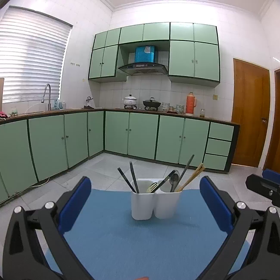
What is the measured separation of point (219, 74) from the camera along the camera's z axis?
1.51m

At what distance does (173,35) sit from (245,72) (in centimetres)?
149.3

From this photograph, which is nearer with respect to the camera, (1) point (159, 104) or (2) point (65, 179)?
(2) point (65, 179)

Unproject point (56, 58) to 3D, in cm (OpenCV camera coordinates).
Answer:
(-132.5, -127.1, 146.0)

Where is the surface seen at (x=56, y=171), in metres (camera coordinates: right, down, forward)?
(-1.023, 0.376, 1.351)

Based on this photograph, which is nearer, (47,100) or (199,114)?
(47,100)

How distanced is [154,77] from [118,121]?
108.8 cm

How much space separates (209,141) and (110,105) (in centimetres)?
208.7

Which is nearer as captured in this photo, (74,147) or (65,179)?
(65,179)

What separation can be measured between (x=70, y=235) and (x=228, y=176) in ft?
6.85

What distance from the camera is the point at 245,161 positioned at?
1996 millimetres

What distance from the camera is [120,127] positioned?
2.16m

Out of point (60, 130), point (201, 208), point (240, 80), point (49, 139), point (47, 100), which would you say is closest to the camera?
point (201, 208)

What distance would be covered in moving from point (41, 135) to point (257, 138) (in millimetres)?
3399

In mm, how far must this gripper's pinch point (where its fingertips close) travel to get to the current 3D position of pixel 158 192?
247

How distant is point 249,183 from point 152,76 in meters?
2.54

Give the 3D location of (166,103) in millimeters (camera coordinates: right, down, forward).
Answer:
(389, -542, 1910)

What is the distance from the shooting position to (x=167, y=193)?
345mm

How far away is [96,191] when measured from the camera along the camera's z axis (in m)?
0.51

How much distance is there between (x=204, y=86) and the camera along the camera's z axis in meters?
2.02

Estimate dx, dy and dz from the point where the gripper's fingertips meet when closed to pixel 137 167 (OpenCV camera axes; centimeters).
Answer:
(-4.5, 36.0, 176.0)

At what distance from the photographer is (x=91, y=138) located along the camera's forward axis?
1.98 meters

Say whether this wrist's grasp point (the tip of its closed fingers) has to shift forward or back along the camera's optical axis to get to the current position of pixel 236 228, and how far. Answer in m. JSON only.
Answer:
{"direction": "back", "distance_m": 0.083}

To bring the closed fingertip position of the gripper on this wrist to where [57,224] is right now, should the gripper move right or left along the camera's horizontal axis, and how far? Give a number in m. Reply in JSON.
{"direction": "left", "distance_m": 0.058}

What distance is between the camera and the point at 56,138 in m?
1.31

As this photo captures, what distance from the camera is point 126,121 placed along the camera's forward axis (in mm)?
2091

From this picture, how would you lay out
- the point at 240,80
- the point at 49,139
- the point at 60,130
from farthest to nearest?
the point at 240,80 → the point at 60,130 → the point at 49,139
